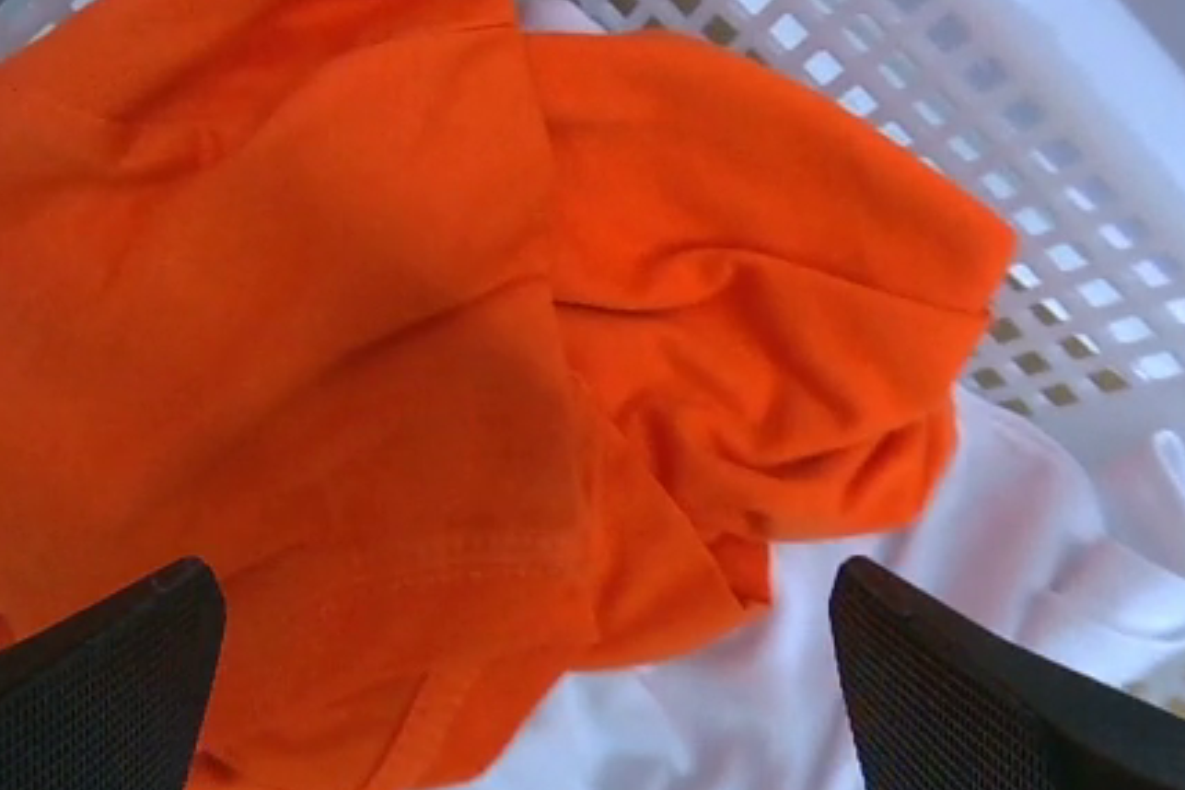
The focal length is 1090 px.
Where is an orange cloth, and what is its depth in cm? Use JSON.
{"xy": [432, 316], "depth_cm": 18.9}
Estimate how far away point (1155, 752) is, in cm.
8.0
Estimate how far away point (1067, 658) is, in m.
0.214
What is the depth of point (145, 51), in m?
0.168
